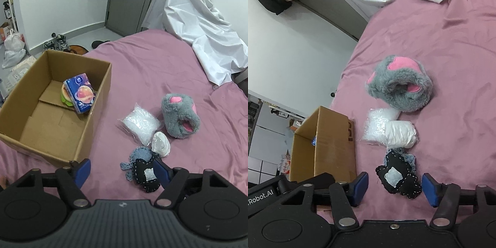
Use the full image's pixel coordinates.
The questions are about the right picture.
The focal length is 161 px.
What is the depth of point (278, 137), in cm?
190.7
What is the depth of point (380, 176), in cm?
21.7
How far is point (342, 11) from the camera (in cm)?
100.3
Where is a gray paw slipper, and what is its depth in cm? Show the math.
Pixel: (400, 84)
Edge pixels: (374, 68), (431, 98)
Size in pixels = sqrt((431 - 374)^2 + (98 - 68)^2) = 64 px
Actual size ≈ 9.0 cm
Distance from the camera = focal length * actual size / size in pixels = 161 * 9.0 / 64 = 22.6 cm
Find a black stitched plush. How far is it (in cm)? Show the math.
Pixel: (399, 179)
Edge pixels: (386, 164), (415, 197)
Size in pixels = sqrt((415 - 386)^2 + (197 - 164)^2) = 44 px
Actual size ≈ 5.8 cm
Distance from the camera = focal length * actual size / size in pixels = 161 * 5.8 / 44 = 21.2 cm
